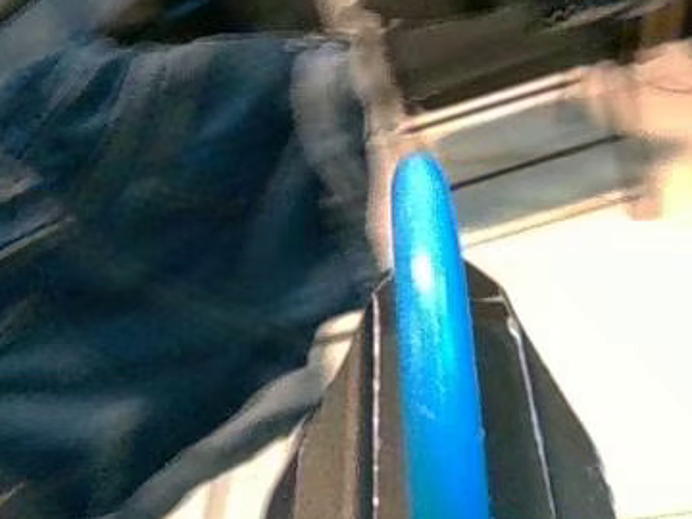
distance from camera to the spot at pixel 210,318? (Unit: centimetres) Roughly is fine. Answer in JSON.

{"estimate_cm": 52}

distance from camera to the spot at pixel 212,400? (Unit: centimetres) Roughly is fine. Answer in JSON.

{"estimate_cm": 53}

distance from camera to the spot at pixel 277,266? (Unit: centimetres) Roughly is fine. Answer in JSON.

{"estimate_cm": 54}

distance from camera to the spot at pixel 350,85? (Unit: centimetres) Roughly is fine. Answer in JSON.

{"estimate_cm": 54}

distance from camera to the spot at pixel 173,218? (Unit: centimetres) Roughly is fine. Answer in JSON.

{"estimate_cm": 49}

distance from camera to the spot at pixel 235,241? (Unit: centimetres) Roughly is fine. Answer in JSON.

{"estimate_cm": 52}

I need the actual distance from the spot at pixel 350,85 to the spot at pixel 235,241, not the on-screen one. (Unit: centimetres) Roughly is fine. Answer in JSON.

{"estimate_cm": 13}

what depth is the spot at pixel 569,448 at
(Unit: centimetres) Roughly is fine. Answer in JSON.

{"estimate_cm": 8}

